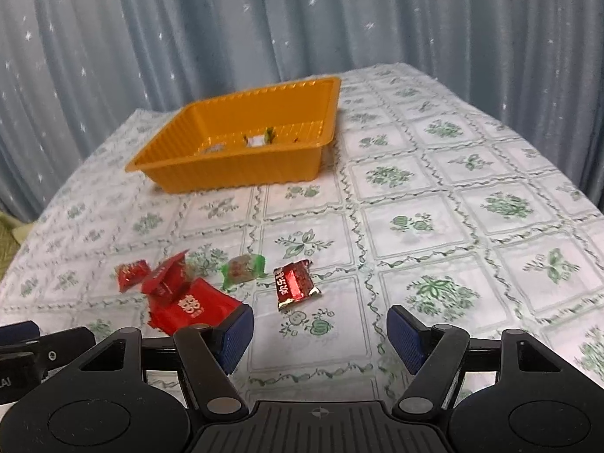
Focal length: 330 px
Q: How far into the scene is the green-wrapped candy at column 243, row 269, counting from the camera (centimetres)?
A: 28.4 cm
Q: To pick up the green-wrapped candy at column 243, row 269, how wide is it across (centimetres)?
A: 4.1 cm
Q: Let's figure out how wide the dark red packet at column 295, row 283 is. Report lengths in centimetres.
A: 2.8 cm
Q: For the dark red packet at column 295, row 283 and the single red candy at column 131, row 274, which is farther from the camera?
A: the single red candy
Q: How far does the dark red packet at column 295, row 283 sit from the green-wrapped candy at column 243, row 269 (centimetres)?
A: 6.3 cm
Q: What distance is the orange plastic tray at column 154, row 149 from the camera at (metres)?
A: 0.416 m
